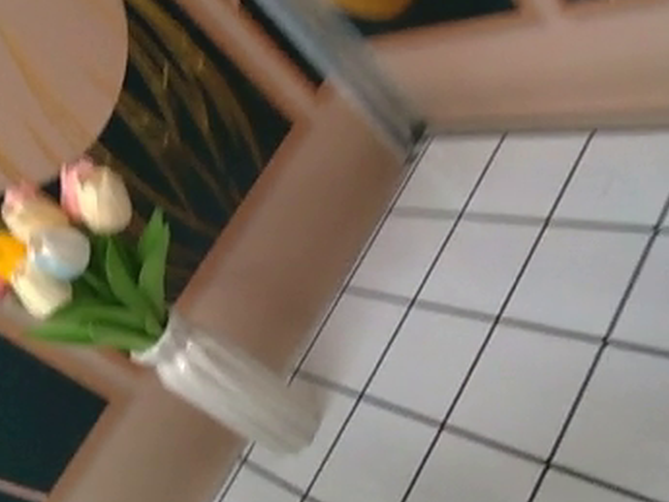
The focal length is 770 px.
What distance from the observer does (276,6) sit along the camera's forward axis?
0.805 m

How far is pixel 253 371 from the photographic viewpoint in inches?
25.58

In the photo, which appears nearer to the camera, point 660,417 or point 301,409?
point 660,417

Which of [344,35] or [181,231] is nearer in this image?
[181,231]

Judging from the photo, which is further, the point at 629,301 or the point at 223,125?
the point at 223,125

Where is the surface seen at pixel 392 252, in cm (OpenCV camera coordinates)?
(5.9, 0.2, 78.0)

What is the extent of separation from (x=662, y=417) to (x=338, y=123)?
498 mm

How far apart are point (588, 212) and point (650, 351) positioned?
0.152 meters

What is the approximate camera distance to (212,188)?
0.786m

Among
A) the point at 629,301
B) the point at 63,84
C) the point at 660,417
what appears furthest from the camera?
the point at 63,84

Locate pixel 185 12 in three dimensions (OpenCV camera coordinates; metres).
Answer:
(-0.146, -0.233, 0.751)

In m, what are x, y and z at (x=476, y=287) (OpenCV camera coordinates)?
(0.124, 0.033, 0.676)

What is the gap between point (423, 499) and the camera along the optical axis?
0.577m

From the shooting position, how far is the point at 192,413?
2.556ft

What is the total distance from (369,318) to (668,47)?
34.8cm

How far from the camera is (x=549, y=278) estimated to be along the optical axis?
2.066 feet

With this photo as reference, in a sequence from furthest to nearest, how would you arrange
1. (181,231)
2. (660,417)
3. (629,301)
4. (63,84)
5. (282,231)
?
(282,231)
(181,231)
(63,84)
(629,301)
(660,417)

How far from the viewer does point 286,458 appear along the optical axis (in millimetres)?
699

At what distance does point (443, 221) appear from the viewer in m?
0.758

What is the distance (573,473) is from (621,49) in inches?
14.06

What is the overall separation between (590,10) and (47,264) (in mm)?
469

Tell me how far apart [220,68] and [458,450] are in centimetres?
44.4

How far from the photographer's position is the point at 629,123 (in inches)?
26.71
